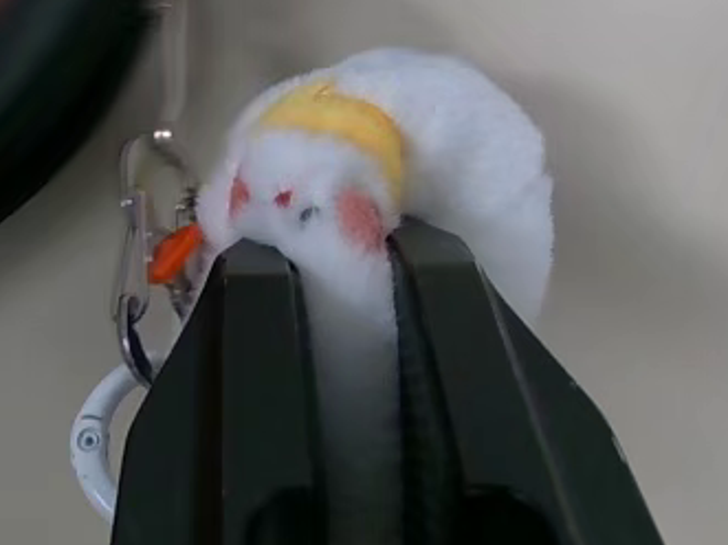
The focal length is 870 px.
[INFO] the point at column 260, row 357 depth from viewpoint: 2.7 in
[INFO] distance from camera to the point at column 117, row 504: 2.5 in
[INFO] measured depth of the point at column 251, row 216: 3.4 in
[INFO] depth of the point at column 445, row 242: 3.3 in
